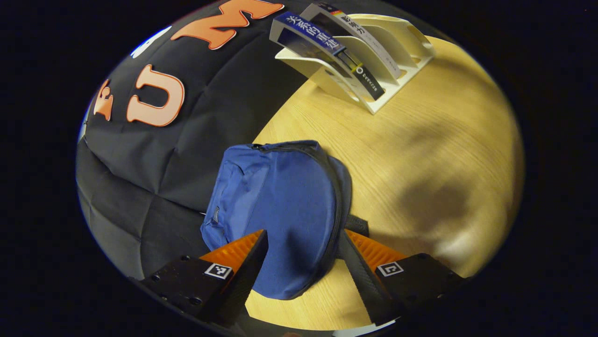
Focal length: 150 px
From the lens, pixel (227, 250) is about 9.4 cm away.
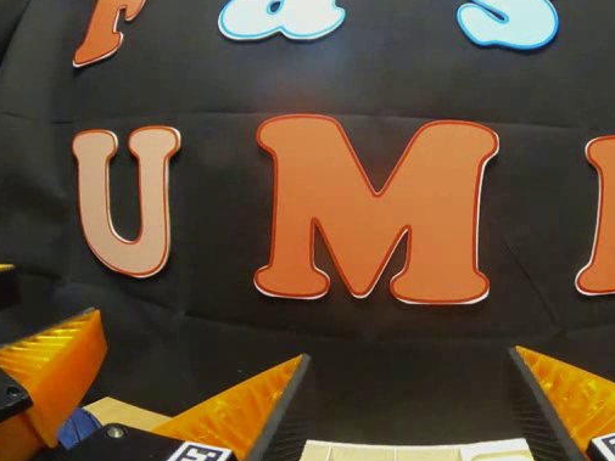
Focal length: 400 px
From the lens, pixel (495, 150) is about 50.6 cm away.
